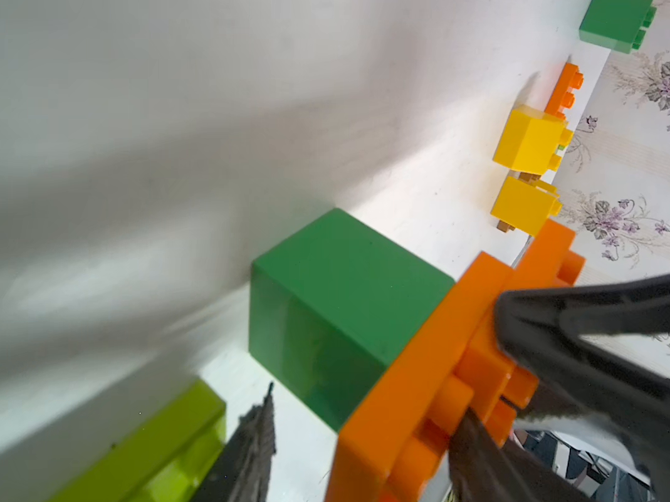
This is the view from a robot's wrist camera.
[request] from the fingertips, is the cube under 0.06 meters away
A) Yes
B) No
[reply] A
